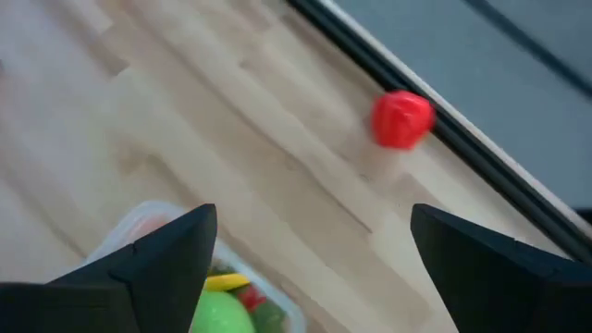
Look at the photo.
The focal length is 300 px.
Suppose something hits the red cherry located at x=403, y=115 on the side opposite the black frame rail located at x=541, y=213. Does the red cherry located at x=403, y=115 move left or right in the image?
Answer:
right
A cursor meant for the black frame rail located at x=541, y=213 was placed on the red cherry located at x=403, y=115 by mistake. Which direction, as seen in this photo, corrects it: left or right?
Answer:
right
